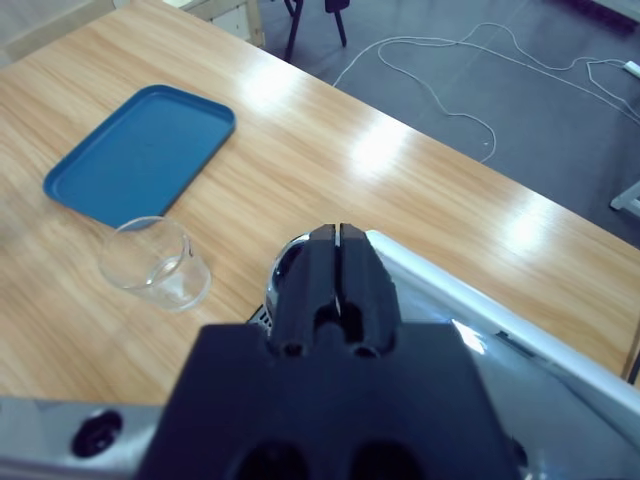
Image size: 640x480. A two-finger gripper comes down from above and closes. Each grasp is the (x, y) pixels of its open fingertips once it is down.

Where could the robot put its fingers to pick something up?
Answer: [[112, 294], [192, 230]]

